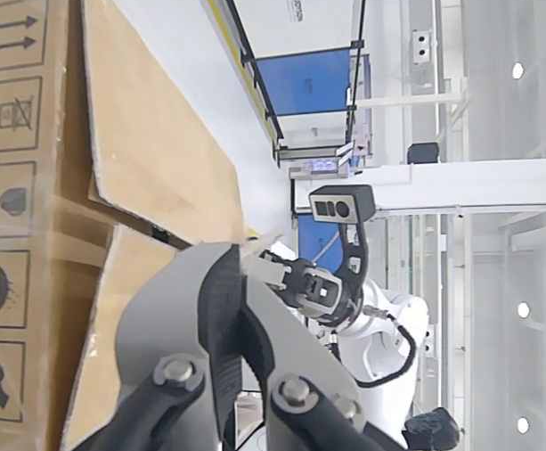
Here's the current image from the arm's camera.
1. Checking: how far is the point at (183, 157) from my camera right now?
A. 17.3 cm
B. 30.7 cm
B
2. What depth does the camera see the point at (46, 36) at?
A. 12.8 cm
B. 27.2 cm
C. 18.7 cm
C
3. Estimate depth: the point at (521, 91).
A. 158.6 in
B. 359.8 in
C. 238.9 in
C
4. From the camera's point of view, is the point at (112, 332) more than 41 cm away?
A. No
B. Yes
A
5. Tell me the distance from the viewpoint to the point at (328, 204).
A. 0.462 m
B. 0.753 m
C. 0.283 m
A
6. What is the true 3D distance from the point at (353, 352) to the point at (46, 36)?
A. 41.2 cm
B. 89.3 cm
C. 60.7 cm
A
